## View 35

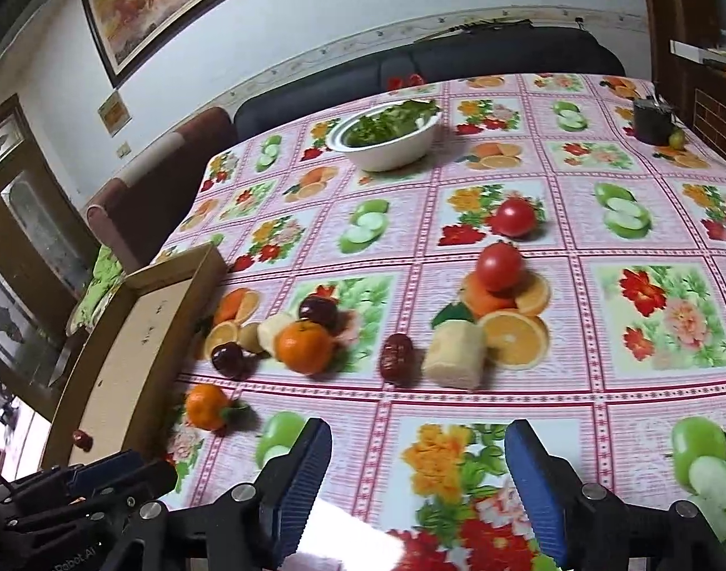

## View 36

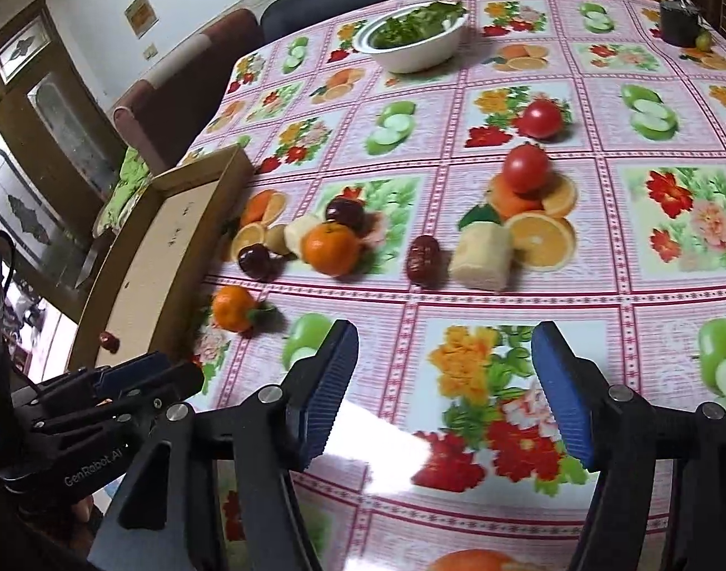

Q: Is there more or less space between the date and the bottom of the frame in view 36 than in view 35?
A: more
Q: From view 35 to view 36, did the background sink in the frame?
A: no
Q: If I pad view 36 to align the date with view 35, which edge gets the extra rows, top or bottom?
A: top
